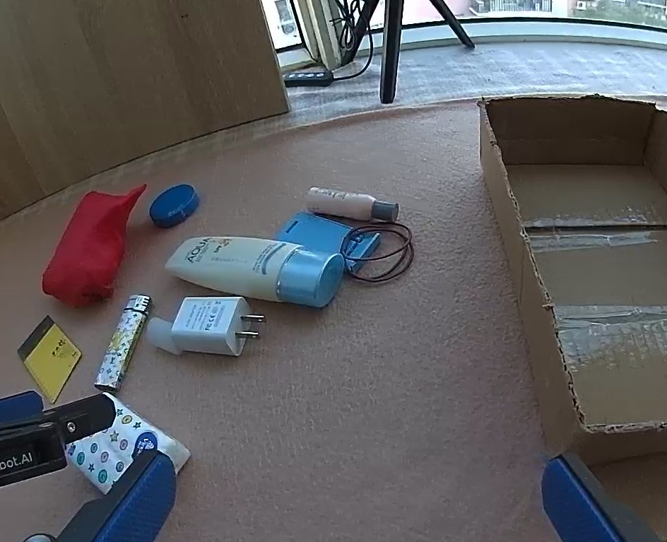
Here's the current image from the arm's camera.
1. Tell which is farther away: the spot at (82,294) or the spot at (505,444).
The spot at (82,294).
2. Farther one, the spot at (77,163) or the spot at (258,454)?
The spot at (77,163).
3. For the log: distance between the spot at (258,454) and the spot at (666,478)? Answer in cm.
About 23 cm.
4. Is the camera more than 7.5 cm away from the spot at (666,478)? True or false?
True.
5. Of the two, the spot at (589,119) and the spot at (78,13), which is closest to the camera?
The spot at (589,119).
